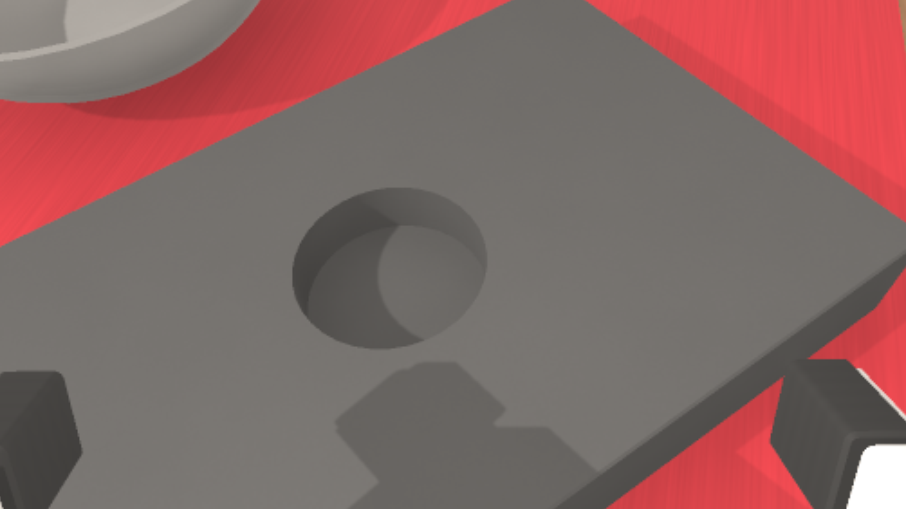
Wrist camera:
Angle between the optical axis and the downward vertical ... 36°
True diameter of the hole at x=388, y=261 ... 3.9 cm
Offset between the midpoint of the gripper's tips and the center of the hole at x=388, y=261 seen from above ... 4.6 cm
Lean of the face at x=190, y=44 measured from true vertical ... 32°
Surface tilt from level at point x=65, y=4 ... 3°
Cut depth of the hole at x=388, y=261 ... 1.4 cm
